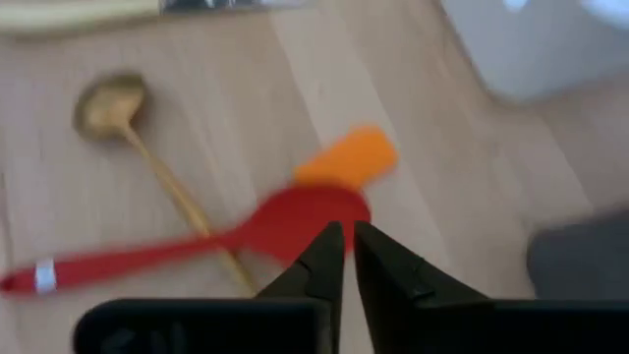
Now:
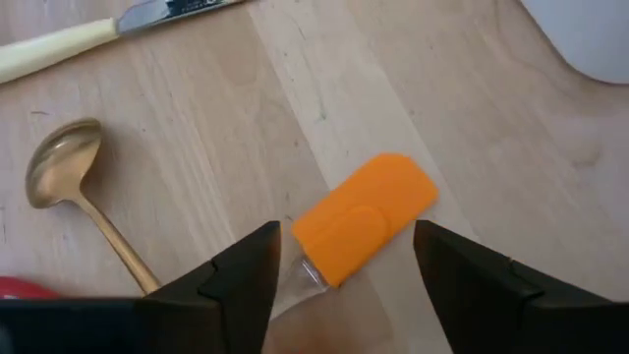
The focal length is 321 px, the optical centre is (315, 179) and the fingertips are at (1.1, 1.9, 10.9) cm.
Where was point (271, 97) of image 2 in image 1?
[283, 79]
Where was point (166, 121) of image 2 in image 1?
[197, 85]
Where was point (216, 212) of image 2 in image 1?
[234, 156]
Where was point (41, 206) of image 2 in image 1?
[91, 135]
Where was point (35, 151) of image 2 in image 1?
[83, 92]
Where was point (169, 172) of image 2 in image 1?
[197, 123]
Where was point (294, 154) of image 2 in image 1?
[297, 120]
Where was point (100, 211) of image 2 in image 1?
[144, 145]
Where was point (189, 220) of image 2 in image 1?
[211, 160]
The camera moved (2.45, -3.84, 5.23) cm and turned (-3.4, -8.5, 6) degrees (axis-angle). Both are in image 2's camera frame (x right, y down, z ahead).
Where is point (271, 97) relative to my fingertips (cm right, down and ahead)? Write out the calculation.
Match in image 1: (283, 79)
Lens distortion: small
Corrected for the turn = (283, 79) rotated by (3.4, 8.5, -6) degrees = (319, 60)
Parallax in x = 319 - 271 = 48 px
Pixels from centre = 319 - 315 = 4 px
Depth = (focal length * move right - pixels from centre * move ahead) / parallax = (321 * 2.45 - 4 * 5.23) / 48 = (786.45 - 20.92) / 48 = 765.53 / 48 = 15.9 cm
Right of the camera = (x - centre x) * depth / focal length = (271 - 315) * 15.9 / 321 = -2.2 cm
Down from the camera = (y - centre y) * depth / focal length = (97 - 179) * 15.9 / 321 = -4.1 cm
Offset = (right, down, depth) - fingertips = (-2.2, -4.1, 15.9) - (1.1, 1.9, 10.9) = (-3.3, -6.0, 5.0) cm
Would the fingertips close on that exact spot? no
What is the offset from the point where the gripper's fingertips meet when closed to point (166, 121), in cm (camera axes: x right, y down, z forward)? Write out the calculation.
Match in image 1: (197, 85)
Lens distortion: small
Corrected for the turn = (197, 85) rotated by (3.4, 8.5, -6) degrees = (237, 79)
Parallax in x = 237 - 166 = 71 px
Pixels from centre = 237 - 315 = -78 px
Depth = (focal length * move right - pixels from centre * move ahead) / parallax = (321 * 2.45 - (-78) * 5.23) / 71 = (786.45 - (-407.94)) / 71 = 1194.39 / 71 = 16.8 cm
Right of the camera = (x - centre x) * depth / focal length = (166 - 315) * 16.8 / 321 = -7.8 cm
Down from the camera = (y - centre y) * depth / focal length = (121 - 179) * 16.8 / 321 = -3.0 cm
Offset = (right, down, depth) - fingertips = (-7.8, -3.0, 16.8) - (1.1, 1.9, 10.9) = (-8.9, -4.9, 5.9) cm
Would the fingertips close on that exact spot? no
